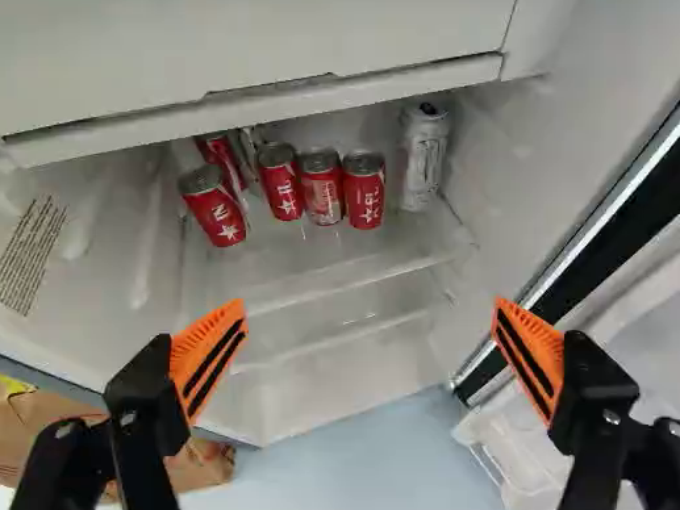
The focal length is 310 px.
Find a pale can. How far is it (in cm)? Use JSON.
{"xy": [422, 157], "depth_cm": 39.8}
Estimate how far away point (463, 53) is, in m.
0.222
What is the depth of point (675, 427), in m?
0.099
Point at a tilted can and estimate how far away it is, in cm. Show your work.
Pixel: (212, 207)
Edge pixels: (195, 170), (232, 245)
Apparent span = √((232 - 195)² + (245 - 170)²) = 84 px
Physical span ≈ 10.8 cm
Distance from the camera = focal length × physical span / apparent span = 310 × 10.8 / 84 = 39.9 cm
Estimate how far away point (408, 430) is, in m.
0.618
